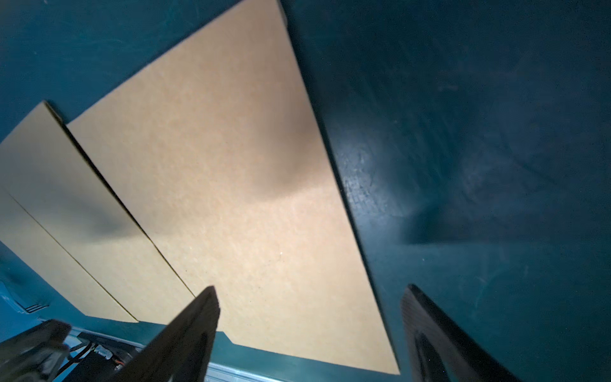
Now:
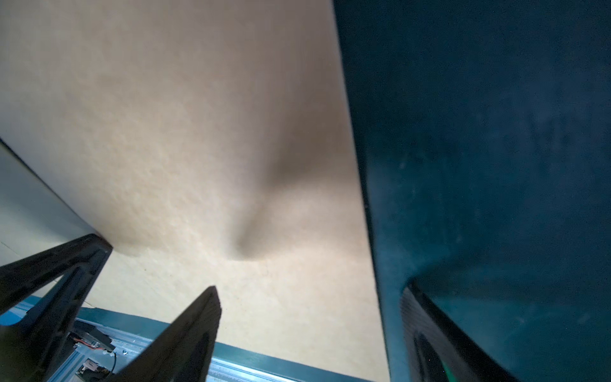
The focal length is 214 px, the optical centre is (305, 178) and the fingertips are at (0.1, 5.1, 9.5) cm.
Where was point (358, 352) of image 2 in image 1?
[363, 334]
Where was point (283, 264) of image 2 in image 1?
[291, 248]
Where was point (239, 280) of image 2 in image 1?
[259, 268]
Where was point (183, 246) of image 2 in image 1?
[217, 241]
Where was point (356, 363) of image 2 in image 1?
[364, 349]
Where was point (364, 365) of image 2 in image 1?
[371, 351]
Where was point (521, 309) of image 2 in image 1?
[477, 268]
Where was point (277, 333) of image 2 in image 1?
[294, 323]
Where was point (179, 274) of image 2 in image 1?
[213, 270]
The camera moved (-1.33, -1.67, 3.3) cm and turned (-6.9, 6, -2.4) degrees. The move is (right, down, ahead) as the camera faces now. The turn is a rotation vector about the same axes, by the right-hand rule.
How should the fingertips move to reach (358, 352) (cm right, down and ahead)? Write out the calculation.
Same point in image 1: (363, 334)
Lens distortion: small
With the camera's turn undone = (363, 334) rotated by (6.9, -6, 2.4) degrees = (331, 297)
Parallax in y = 297 - 352 = -55 px
Pixels from centre = 297 - 178 = 119 px
Depth = (focal length * move down - pixels from centre * move ahead) / parallax = (214 * (-1.67) - 119 * 3.3) / (-55) = (-357.38 - 392.7) / (-55) = -750.08 / (-55) = 13.6 cm
Right of the camera ≈ 3.3 cm
Down from the camera ≈ 10.3 cm
From the fingertips = (right, down, depth) - fingertips = (3.3, 10.3, 13.6) - (0.1, 5.1, 9.5) = (3.2, 5.2, 4.1) cm
Between the fingers? no
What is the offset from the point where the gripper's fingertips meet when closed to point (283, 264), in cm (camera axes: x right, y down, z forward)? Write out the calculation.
Same point in image 1: (291, 248)
Lens distortion: small
With the camera's turn undone = (291, 248) rotated by (6.9, -6, 2.4) degrees = (267, 220)
Parallax in y = 220 - 264 = -44 px
Pixels from centre = 220 - 178 = 42 px
Depth = (focal length * move down - pixels from centre * move ahead) / parallax = (214 * (-1.67) - 42 * 3.3) / (-44) = (-357.38 - 138.6) / (-44) = -495.98 / (-44) = 11.3 cm
Right of the camera ≈ -1.2 cm
Down from the camera ≈ 4.2 cm
From the fingertips = (right, down, depth) - fingertips = (-1.2, 4.2, 11.3) - (0.1, 5.1, 9.5) = (-1.3, -0.9, 1.8) cm
Between the fingers? no
